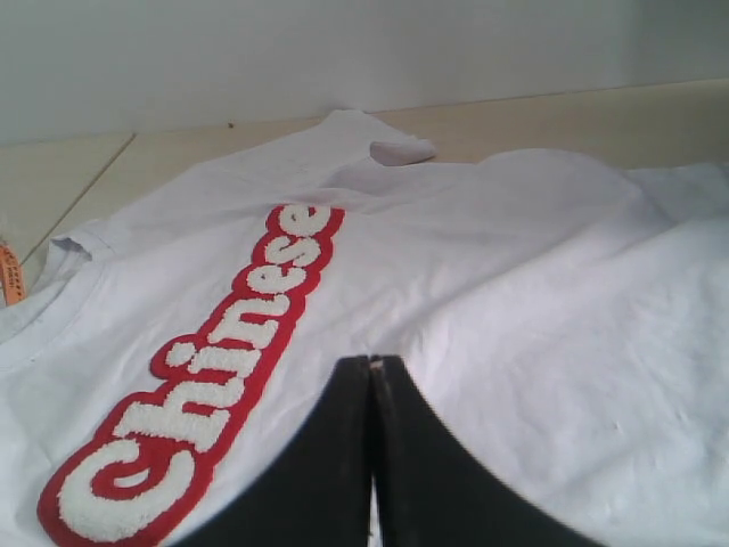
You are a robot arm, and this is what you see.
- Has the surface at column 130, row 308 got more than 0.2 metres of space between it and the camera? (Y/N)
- Y
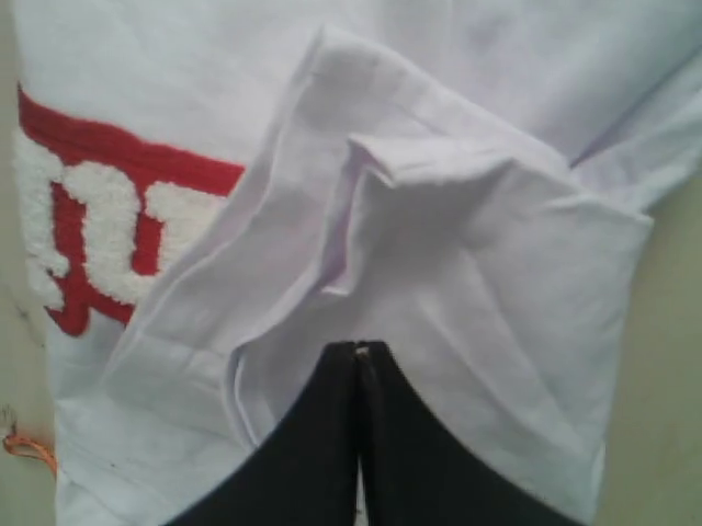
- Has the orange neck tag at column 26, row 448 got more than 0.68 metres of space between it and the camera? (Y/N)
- N
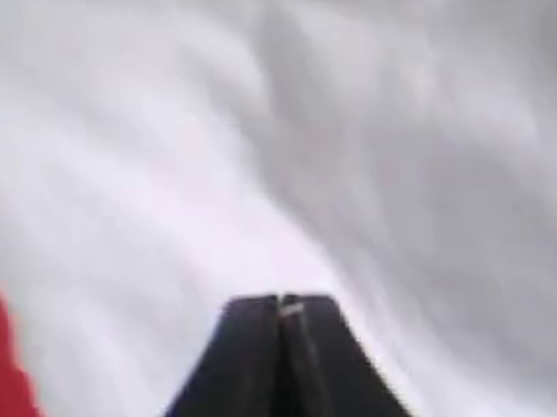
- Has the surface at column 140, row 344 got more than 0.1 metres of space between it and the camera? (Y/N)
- Y
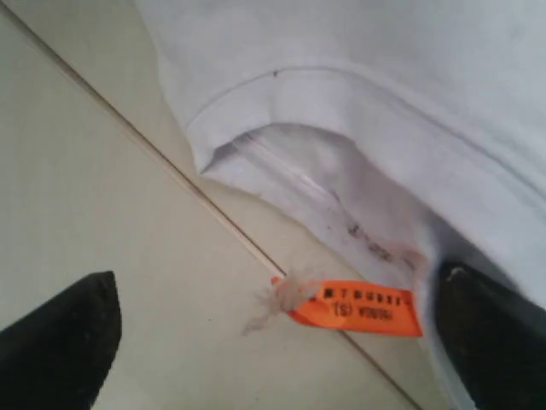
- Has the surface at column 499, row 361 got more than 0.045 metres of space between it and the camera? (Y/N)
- Y
